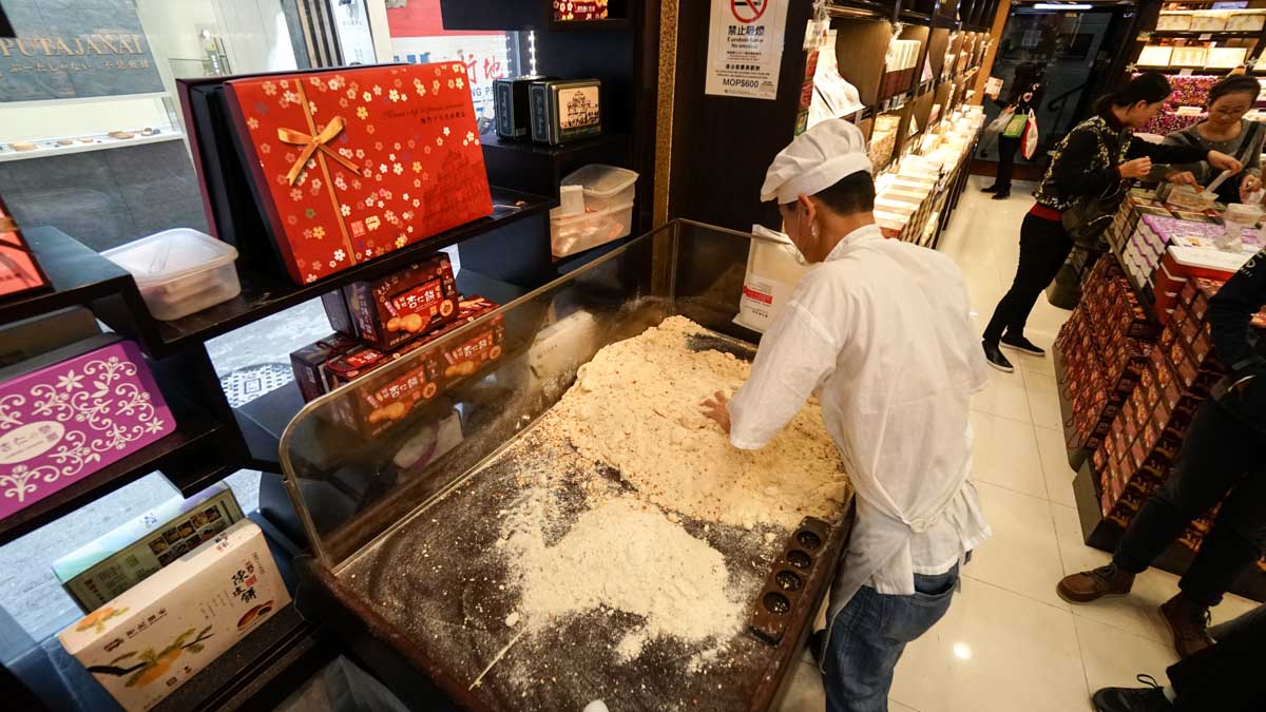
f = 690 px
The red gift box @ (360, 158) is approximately 0.36 m in width.
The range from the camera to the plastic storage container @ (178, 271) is 0.91 m.
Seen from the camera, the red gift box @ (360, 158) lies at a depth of 1.07 m.
